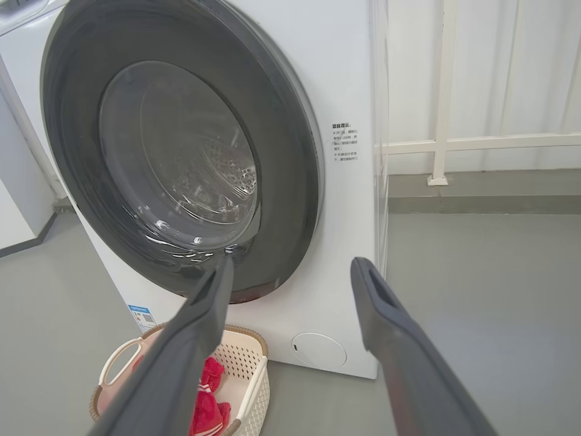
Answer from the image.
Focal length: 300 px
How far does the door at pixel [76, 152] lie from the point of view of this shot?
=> About 19 in.
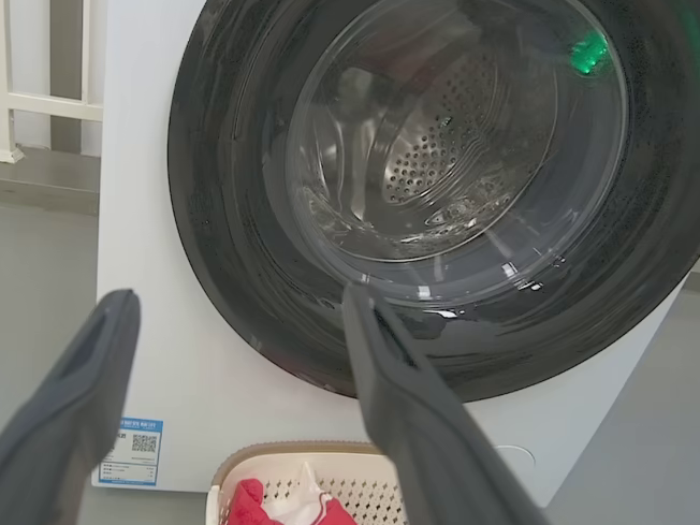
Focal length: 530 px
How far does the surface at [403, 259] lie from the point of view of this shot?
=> About 21 in.
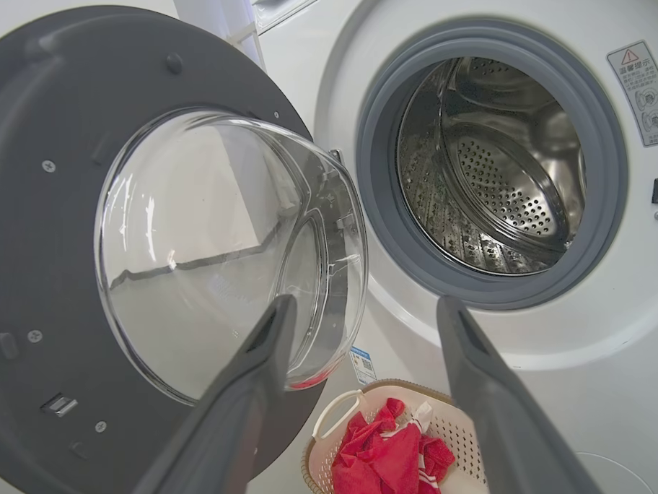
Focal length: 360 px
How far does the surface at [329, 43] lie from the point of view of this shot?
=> About 16 in.
